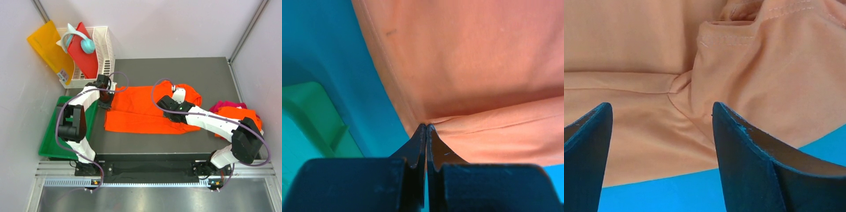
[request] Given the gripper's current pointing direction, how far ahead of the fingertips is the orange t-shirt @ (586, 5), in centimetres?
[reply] 10.9
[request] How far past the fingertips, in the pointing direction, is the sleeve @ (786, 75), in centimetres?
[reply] 5.2
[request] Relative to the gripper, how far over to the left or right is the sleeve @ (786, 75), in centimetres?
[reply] right: 9.5
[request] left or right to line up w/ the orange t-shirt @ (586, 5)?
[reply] left
